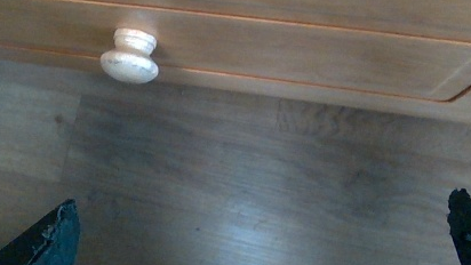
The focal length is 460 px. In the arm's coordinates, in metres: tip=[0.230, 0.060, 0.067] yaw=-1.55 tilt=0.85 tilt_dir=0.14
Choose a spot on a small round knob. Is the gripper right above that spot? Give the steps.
Small round knob: at (129, 64)
Spot straight below the gripper: (275, 249)
Offset right in the picture ≈ -0.054 m
Offset up in the picture ≈ 0.065 m
Picture right, in the arm's axes = (cos(yaw), sin(yaw)) = (cos(-1.55), sin(-1.55)) = (0.021, -1.000)
Picture up, in the arm's axes = (-sin(yaw), cos(yaw)) = (1.000, 0.021)
Move = offset right × picture right + offset up × picture up = -0.054 × (0.021, -1.000) + 0.065 × (1.000, 0.021) = (0.064, 0.055) m
Target = tip + move = (0.230, 0.060) + (0.064, 0.055) = (0.294, 0.115) m
Length of the move = √(0.064² + 0.055²) = 0.084 m
Lined up (within 0.02 m)? 0.084 ≥ 0.02, so no
